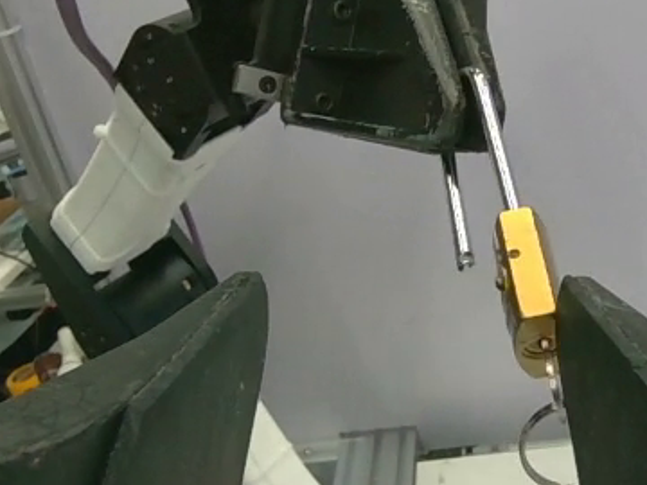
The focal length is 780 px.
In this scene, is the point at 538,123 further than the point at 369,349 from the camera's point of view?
No

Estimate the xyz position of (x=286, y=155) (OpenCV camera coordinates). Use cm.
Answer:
(-3.4, -8.6, 77.7)

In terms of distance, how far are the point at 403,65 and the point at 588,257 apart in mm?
625

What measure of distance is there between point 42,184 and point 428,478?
1.657ft

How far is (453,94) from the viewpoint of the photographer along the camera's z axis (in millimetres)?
193

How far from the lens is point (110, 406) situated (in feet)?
0.286

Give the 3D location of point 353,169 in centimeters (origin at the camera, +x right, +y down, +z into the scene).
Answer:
(3.1, -7.2, 77.4)

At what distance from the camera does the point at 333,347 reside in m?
0.885

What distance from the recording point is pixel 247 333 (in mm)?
134

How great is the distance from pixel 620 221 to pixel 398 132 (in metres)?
0.615

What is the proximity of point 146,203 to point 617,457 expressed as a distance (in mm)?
416

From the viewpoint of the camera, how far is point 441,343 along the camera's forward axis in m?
0.863

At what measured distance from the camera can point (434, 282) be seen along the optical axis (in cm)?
82.6

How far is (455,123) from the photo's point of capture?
7.49 inches

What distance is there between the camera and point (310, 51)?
24.7 cm

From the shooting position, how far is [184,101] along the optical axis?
1.290ft

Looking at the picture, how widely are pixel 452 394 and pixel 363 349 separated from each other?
11.6 cm

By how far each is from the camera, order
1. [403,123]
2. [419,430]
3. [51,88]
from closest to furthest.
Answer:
[403,123] < [51,88] < [419,430]

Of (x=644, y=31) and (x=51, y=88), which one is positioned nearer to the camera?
(x=644, y=31)

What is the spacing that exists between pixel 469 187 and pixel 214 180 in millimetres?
256

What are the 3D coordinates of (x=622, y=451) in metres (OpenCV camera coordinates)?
(0.038, 0.027, 0.097)

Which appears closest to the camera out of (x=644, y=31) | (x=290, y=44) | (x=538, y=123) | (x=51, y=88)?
(x=290, y=44)
